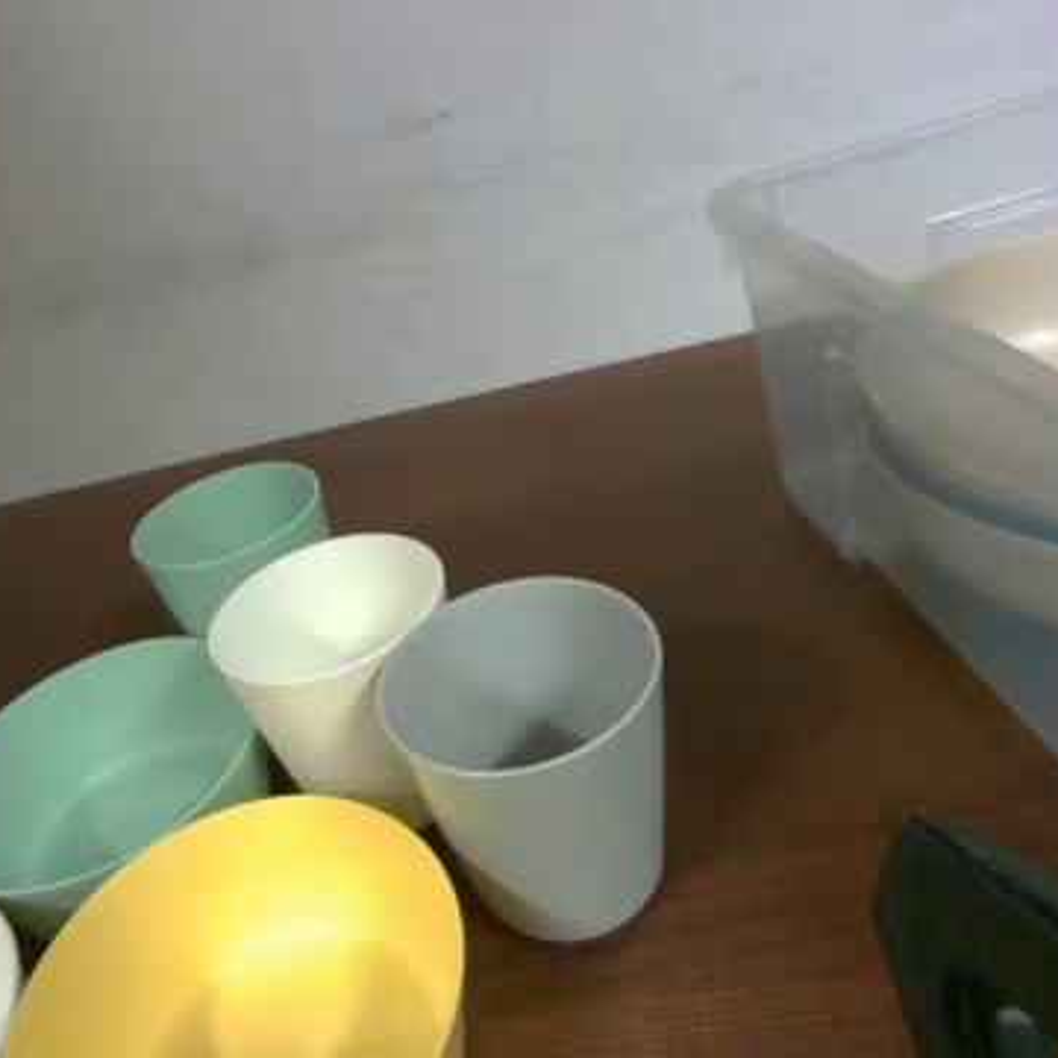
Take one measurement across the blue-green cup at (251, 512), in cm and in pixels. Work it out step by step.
True size ≈ 7.8 cm
Edges: (156, 588), (306, 470)
Size in the image = sqrt((306 - 156)^2 + (588 - 470)^2) = 191 px
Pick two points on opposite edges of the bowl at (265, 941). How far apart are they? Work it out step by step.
True size ≈ 10.8 cm
Edges: (69, 927), (459, 927)
Size in the image = 459 - 69 = 390 px
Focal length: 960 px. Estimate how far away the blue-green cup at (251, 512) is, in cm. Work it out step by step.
Depth = focal length * true size / size in the image = 960 * 7.8 / 191 = 39.2 cm
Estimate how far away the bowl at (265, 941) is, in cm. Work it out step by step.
Depth = focal length * true size / size in the image = 960 * 10.8 / 390 = 26.6 cm
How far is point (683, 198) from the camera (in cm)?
55.8
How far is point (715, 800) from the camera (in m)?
0.301
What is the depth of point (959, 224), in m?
0.413
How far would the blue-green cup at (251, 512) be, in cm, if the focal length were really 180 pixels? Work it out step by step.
Depth = focal length * true size / size in the image = 180 * 7.8 / 191 = 7.4 cm
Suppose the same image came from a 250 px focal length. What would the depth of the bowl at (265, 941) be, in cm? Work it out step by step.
Depth = focal length * true size / size in the image = 250 * 10.8 / 390 = 6.9 cm
